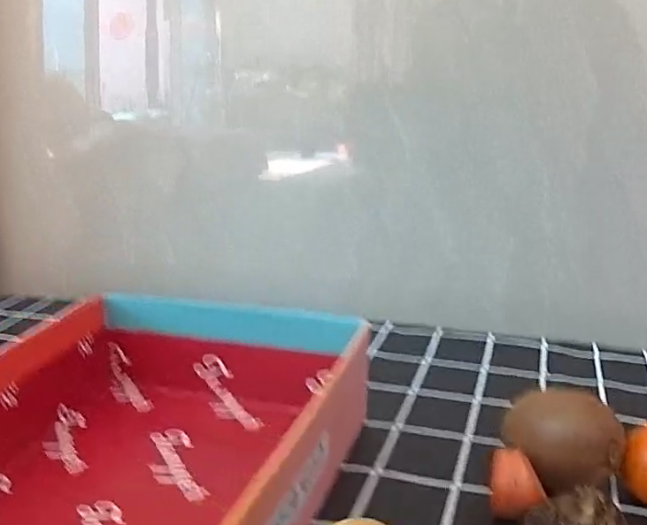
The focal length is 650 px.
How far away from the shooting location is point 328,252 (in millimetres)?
553

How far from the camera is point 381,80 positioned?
50.8 centimetres

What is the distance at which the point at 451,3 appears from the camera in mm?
477

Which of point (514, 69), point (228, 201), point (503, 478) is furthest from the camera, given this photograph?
point (228, 201)

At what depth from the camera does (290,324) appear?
35.4 cm

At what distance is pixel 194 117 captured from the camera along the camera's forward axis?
0.562 m

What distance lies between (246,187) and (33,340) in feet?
0.893

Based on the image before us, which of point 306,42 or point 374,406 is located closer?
point 374,406

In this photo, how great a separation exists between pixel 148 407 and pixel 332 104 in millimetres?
283

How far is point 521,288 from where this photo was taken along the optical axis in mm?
510

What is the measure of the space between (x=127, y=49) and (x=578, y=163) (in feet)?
1.302

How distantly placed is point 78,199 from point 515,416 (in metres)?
0.483

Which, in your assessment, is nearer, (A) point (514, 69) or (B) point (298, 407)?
(B) point (298, 407)

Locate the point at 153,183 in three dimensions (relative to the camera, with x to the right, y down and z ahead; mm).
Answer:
(-153, -76, 588)

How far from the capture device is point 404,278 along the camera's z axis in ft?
1.767

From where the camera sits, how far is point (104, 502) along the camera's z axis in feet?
0.905

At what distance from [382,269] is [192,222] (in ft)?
0.577

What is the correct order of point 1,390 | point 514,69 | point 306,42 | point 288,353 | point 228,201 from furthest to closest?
point 228,201 → point 306,42 → point 514,69 → point 288,353 → point 1,390

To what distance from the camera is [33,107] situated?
60.8cm

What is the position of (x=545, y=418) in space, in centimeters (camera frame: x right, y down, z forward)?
(10.0, 6.8, 27.9)

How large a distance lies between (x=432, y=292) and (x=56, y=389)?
30.8 centimetres

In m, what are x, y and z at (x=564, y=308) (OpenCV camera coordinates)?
(0.191, 0.032, 0.502)

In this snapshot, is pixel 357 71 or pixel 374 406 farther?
pixel 357 71
